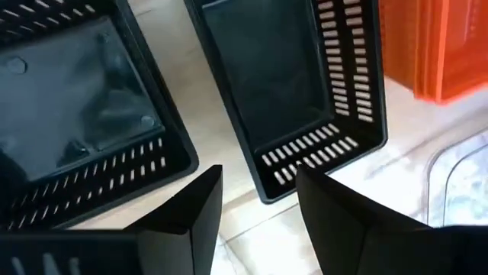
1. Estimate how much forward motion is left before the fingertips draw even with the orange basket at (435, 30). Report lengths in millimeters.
Looks like 78 millimeters.
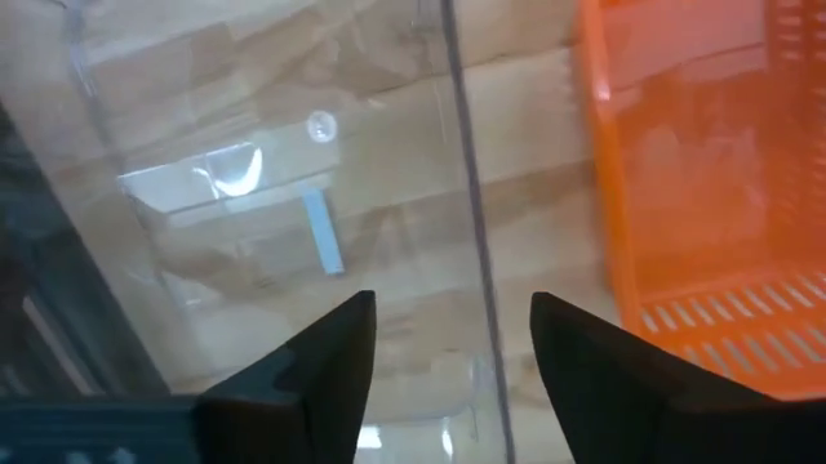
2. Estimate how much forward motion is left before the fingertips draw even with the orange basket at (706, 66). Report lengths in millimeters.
Looks like 78 millimeters.
